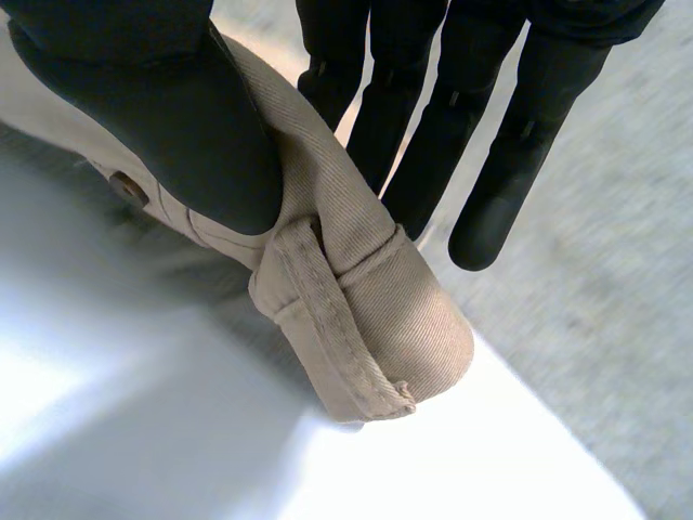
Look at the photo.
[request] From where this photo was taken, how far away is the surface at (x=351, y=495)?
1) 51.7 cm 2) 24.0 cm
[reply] 2
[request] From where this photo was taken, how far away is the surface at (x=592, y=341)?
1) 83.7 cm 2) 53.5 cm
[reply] 2
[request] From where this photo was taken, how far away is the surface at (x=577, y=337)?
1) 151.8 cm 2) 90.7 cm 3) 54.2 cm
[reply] 3
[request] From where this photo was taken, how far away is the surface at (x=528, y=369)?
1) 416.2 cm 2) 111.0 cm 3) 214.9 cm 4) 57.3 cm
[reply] 4
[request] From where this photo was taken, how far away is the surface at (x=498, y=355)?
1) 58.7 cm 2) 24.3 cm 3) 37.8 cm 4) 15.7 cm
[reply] 1
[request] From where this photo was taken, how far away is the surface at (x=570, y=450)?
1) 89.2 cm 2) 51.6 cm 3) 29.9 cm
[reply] 2
